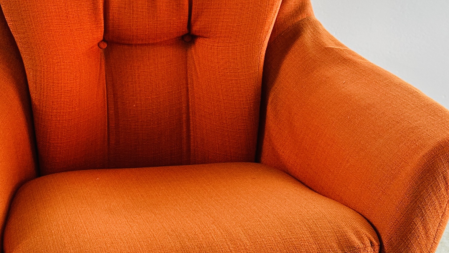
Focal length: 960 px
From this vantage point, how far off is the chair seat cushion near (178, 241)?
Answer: 1.20 m
